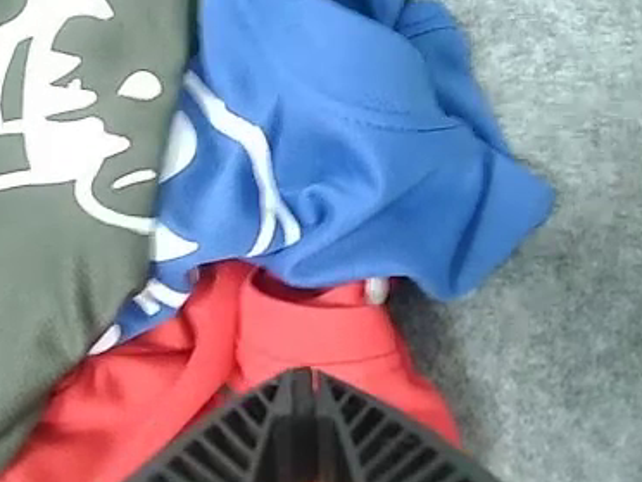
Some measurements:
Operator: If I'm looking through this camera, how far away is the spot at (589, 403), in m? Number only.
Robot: 0.225
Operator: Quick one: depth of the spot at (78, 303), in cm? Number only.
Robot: 20.2
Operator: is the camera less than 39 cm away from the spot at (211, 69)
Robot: Yes.
